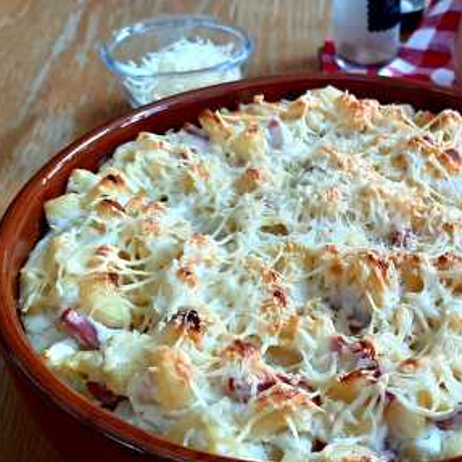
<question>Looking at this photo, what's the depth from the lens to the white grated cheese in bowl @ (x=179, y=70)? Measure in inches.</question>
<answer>32.2 inches or so.</answer>
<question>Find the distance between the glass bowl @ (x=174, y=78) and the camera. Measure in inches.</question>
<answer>Maybe 31.3 inches.</answer>
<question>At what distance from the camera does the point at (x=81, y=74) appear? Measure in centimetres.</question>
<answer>That's 85.8 centimetres.</answer>
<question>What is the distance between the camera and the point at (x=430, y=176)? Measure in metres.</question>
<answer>Roughly 0.620 metres from the viewpoint.</answer>
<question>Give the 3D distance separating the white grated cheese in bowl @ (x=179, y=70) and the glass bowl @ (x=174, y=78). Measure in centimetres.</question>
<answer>roughly 2.4 centimetres</answer>
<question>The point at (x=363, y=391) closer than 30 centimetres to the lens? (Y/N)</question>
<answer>N</answer>
